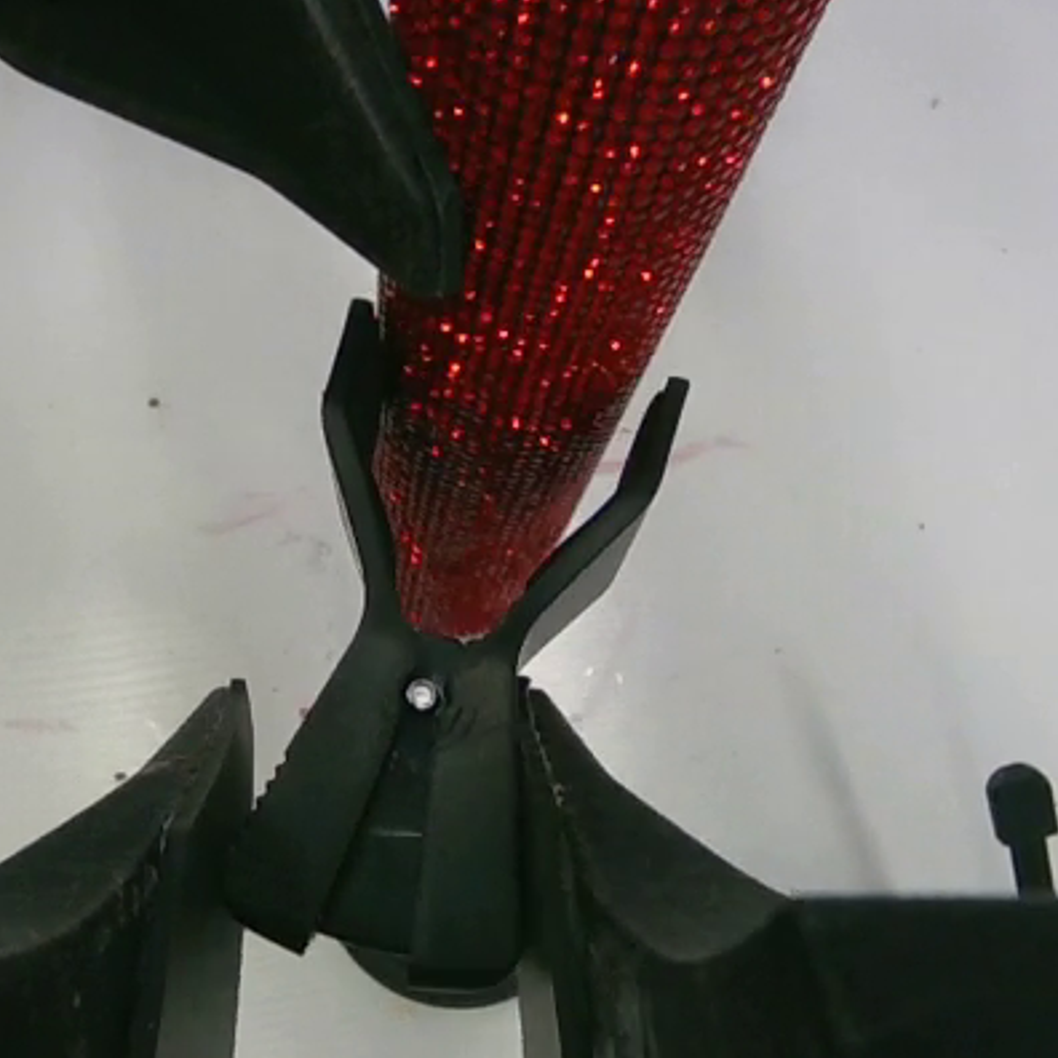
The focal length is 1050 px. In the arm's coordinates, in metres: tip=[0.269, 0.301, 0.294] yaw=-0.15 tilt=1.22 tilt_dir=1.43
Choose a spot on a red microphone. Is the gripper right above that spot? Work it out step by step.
Red microphone: pixel (597, 68)
Spot straight below the gripper: (386, 713)
Offset right in the picture ≈ 0.022 m
Offset up in the picture ≈ 0.038 m
Picture right, in the arm's axes = (cos(yaw), sin(yaw)) = (cos(-0.15), sin(-0.15)) = (0.989, -0.149)
Picture up, in the arm's axes = (-sin(yaw), cos(yaw)) = (0.149, 0.989)
Move = offset right × picture right + offset up × picture up = 0.022 × (0.989, -0.149) + 0.038 × (0.149, 0.989) = (0.027, 0.034) m
Goal = tip + move = (0.269, 0.301) + (0.027, 0.034) = (0.296, 0.335) m
Distance to move = √(0.027² + 0.034²) = 0.043 m
Lined up (within 0.02 m)? 0.043 ≥ 0.02, so no
